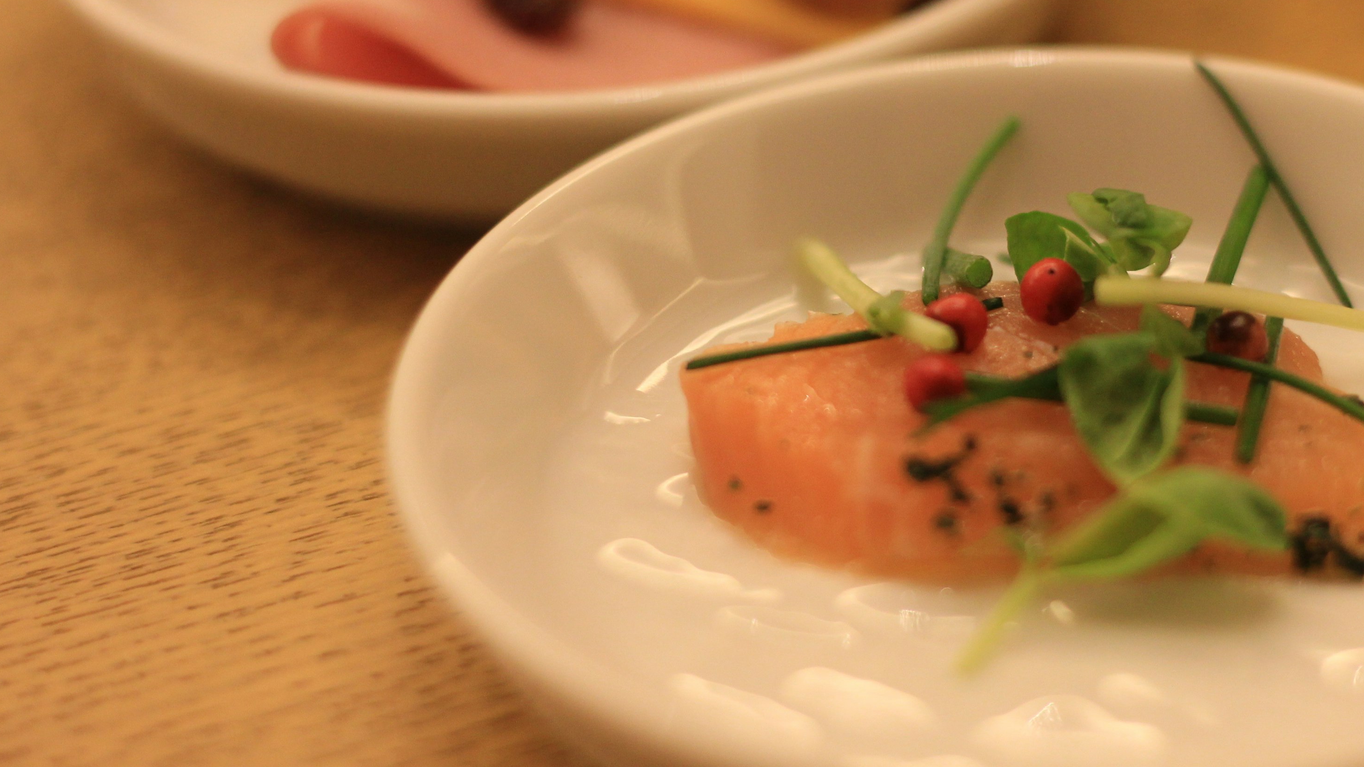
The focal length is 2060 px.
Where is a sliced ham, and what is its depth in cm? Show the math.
Pixel: (476, 41)
Endpoints: (287, 16), (776, 55)
Size in pixels = sqrt((776 - 287)^2 + (55 - 16)^2) = 491 px
Real size: about 5.0 cm
Depth = focal length * real size / size in pixels = 2060 * 5.0 / 491 = 21.0 cm
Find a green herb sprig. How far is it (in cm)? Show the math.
Pixel: (1141, 538)
Endpoints: (962, 649), (1262, 488)
Size in pixels = sqrt((1262 - 962)^2 + (649 - 488)^2) = 340 px
Real size: about 2.3 cm
Depth = focal length * real size / size in pixels = 2060 * 2.3 / 340 = 13.9 cm
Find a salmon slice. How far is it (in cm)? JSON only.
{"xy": [1016, 454], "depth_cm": 14.9}
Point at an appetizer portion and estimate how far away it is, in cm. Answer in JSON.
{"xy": [1069, 415], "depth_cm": 15.0}
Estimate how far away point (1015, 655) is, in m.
0.140
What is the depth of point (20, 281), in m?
0.199
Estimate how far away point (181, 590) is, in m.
0.159
